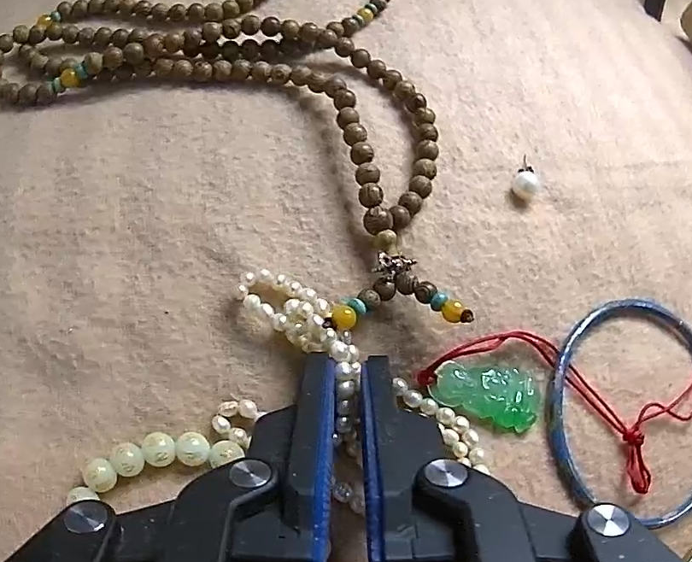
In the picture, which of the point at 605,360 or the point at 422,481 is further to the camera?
the point at 605,360

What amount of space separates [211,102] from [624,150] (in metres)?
0.149

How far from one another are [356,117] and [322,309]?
0.188ft

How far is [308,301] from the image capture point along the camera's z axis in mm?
128

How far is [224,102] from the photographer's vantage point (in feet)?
0.492

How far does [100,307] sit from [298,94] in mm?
88

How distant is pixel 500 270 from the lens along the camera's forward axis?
0.144 m

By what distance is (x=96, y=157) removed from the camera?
0.135 m

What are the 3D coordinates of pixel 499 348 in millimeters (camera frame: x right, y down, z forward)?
(40, 18, 134)

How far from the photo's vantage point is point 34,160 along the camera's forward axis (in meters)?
0.130

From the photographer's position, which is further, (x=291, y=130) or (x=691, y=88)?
(x=691, y=88)

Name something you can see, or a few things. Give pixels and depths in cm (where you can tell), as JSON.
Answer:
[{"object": "green jade pendant", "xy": [491, 395], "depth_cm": 12.8}, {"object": "pearl necklace", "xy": [290, 309]}]

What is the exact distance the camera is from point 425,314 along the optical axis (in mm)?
134

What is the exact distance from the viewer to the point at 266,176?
143 millimetres

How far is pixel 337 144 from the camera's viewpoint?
151 mm

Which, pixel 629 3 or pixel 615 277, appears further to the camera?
pixel 629 3

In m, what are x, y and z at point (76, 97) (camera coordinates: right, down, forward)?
(-0.084, -0.056, 0.141)

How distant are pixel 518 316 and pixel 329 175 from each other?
0.216 ft
